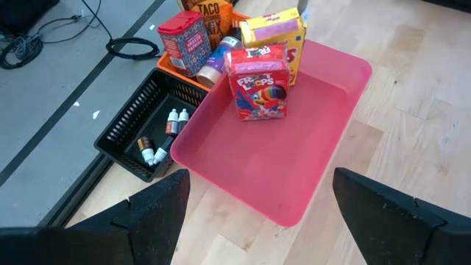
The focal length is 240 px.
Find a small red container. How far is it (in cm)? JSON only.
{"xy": [182, 32], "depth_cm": 34.5}
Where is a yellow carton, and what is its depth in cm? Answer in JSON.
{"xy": [278, 28], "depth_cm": 29.1}
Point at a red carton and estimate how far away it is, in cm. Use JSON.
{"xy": [257, 66], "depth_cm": 27.3}
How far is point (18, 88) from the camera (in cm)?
158.2
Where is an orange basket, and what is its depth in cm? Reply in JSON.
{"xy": [164, 63], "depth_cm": 38.5}
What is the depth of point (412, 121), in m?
0.357
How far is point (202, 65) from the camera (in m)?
0.400
